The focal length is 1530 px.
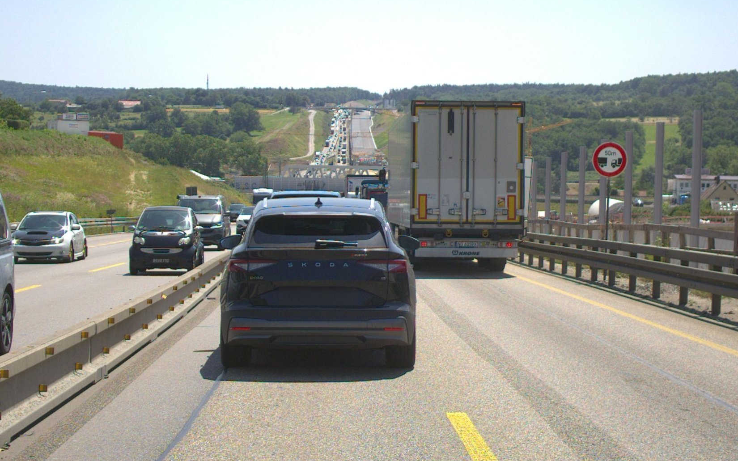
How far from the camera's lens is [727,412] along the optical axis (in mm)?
11695

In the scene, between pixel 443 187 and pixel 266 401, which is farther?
pixel 443 187

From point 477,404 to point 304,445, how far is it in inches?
97.1

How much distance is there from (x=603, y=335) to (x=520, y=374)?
4.79m

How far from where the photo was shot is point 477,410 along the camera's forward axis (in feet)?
38.1

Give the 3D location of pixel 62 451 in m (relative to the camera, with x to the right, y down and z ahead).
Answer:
(-1.89, 1.35, 9.44)

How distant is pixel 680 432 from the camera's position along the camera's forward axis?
418 inches

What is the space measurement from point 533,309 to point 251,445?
13.7 meters

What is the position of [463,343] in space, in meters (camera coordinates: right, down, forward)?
(1.06, 1.26, 17.22)

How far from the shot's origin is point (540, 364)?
15.1 metres

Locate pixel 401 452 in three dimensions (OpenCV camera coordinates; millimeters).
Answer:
(204, 1392, 9669)

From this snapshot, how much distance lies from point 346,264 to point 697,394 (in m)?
3.13

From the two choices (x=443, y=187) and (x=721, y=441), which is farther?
(x=443, y=187)

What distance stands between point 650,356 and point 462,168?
61.0 feet

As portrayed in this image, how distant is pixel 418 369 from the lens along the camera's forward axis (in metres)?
13.9

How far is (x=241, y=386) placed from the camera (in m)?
13.0

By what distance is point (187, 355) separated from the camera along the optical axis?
15.6 meters

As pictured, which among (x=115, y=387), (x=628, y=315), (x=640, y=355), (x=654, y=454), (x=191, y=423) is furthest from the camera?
(x=628, y=315)

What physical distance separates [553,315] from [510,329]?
291 cm

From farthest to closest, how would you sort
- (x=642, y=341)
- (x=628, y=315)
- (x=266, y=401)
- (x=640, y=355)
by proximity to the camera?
1. (x=628, y=315)
2. (x=642, y=341)
3. (x=640, y=355)
4. (x=266, y=401)

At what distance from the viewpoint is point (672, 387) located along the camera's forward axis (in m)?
13.3

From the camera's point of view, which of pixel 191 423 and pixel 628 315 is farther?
pixel 628 315

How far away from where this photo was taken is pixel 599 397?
12503mm
